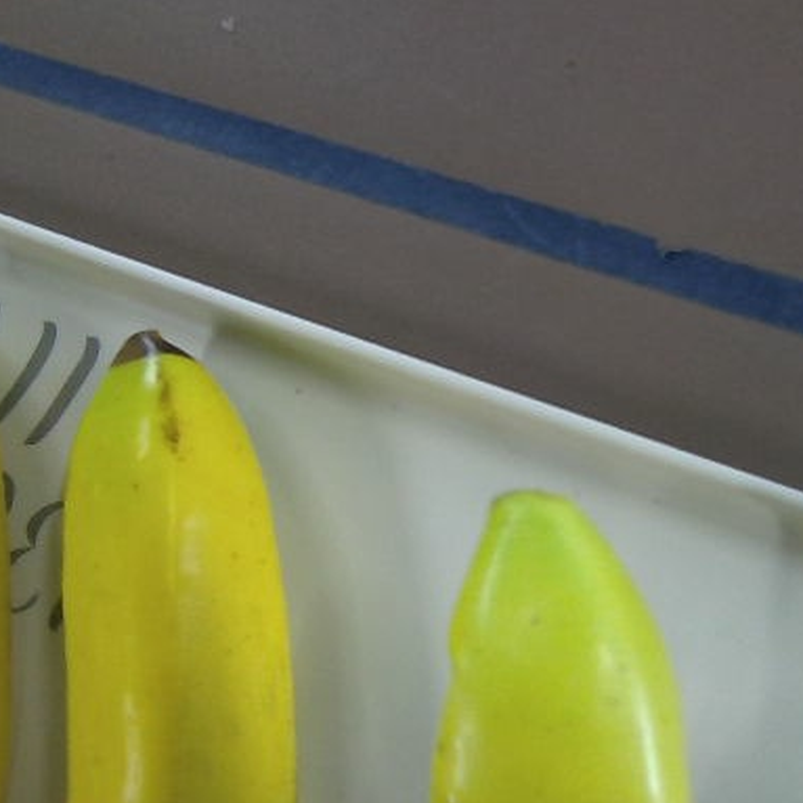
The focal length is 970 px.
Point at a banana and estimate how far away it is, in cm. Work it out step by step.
Position in the image: (183, 745)
Edge pixels: (63, 616), (285, 619)
Apparent span = √((285 - 63)² + (619 - 616)²) = 222 px
Real span ≈ 4.1 cm
Distance = focal length · real span / apparent span = 970 · 4.1 / 222 = 17.9 cm
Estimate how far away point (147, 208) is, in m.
0.219
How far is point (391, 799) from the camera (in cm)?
19.5
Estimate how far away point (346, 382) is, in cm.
20.2
